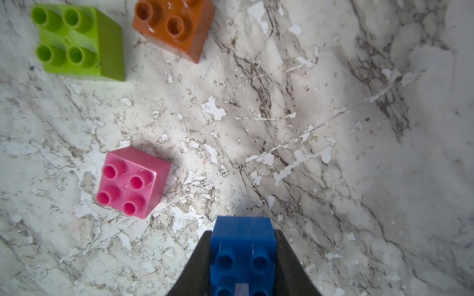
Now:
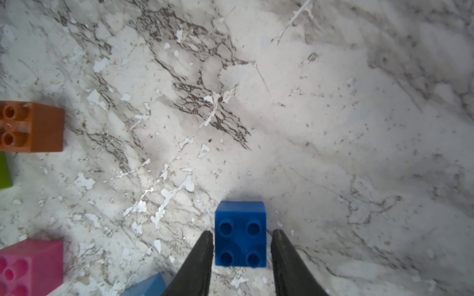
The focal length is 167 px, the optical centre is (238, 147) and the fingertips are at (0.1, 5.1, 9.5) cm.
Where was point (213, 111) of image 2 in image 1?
[385, 89]
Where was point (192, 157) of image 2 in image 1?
[342, 129]
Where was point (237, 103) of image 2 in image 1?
[414, 91]
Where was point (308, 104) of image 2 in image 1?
out of view
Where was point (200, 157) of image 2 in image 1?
[349, 133]
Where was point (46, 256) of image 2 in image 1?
[161, 175]
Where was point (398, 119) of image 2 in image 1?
out of view
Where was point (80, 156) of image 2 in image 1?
[217, 78]
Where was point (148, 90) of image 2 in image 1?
[325, 32]
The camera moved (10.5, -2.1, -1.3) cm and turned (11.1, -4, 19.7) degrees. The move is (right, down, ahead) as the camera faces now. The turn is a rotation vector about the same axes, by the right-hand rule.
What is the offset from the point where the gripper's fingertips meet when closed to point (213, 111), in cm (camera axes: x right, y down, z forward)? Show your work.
Same point in image 1: (385, 89)
Lens distortion: small
With the camera's turn undone = (385, 89) rotated by (-11.1, 4, -19.7) degrees = (372, 74)
Parallax in x = 372 - 213 = 159 px
Pixels from centre = 372 - 238 = 134 px
Depth = (focal length * move right - pixels from centre * move ahead) / parallax = (167 * 10.5 - 134 * (-1.3)) / 159 = (1753.5 - (-174.2)) / 159 = 1927.7 / 159 = 12.1 cm
Right of the camera ~ -1.8 cm
Down from the camera ~ -2.4 cm
Offset = (right, down, depth) - fingertips = (-1.8, -2.4, 12.1) - (0.1, 5.1, 9.5) = (-1.9, -7.5, 2.6) cm
Would closing now pinch that exact spot? no
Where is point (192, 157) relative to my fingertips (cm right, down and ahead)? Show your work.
Same point in image 1: (342, 129)
Lens distortion: small
With the camera's turn undone = (342, 129) rotated by (-11.1, 4, -19.7) degrees = (349, 124)
Parallax in x = 349 - 192 = 157 px
Pixels from centre = 349 - 238 = 111 px
Depth = (focal length * move right - pixels from centre * move ahead) / parallax = (167 * 10.5 - 111 * (-1.3)) / 157 = (1753.5 - (-144.3)) / 157 = 1897.8 / 157 = 12.1 cm
Right of the camera = (x - centre x) * depth / focal length = (192 - 238) * 12.1 / 167 = -3.3 cm
Down from the camera = (y - centre y) * depth / focal length = (157 - 147) * 12.1 / 167 = 0.7 cm
Offset = (right, down, depth) - fingertips = (-3.3, 0.7, 12.1) - (0.1, 5.1, 9.5) = (-3.4, -4.4, 2.6) cm
Would closing now pinch that exact spot? no
